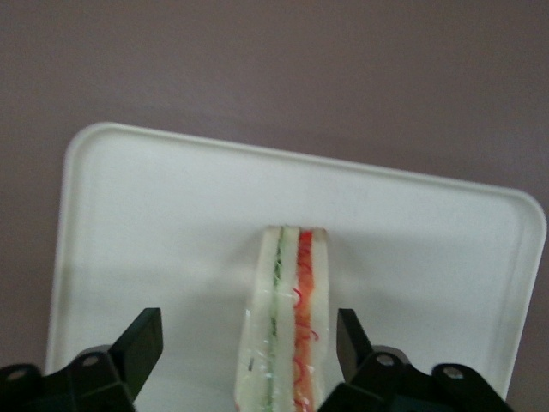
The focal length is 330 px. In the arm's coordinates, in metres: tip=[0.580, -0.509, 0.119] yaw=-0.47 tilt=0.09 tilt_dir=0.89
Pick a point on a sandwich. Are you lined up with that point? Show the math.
Sandwich: at (287, 322)
Spot straight below the gripper: (256, 280)
Gap right in the image ≈ 0.020 m
Gap up in the image ≈ -0.021 m
Image right, in the arm's axes = (cos(yaw), sin(yaw)) = (cos(-0.47), sin(-0.47)) = (0.892, -0.453)
Image up, in the arm's axes = (-sin(yaw), cos(yaw)) = (0.453, 0.892)
Move = gap right * image right + gap up * image up = 0.020 * (0.892, -0.453) + (-0.021) * (0.453, 0.892) = (0.008, -0.028) m
New position = tip + move = (0.580, -0.509) + (0.008, -0.028) = (0.588, -0.537) m
Distance to move = sqrt(0.008^2 + (-0.028)^2) = 0.029 m
Lined up (within 0.02 m)? 0.029 >= 0.02, so no
